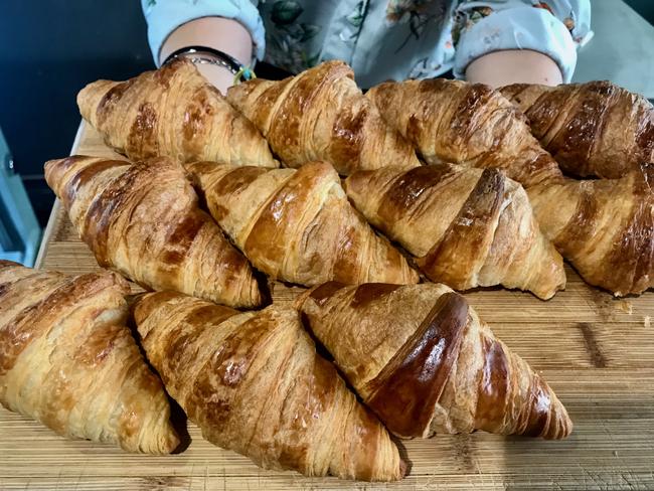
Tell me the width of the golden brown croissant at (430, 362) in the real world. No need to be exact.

About 70 millimeters

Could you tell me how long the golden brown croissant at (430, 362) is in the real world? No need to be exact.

About 140 millimeters

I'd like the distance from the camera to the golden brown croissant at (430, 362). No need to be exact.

About 343 millimeters

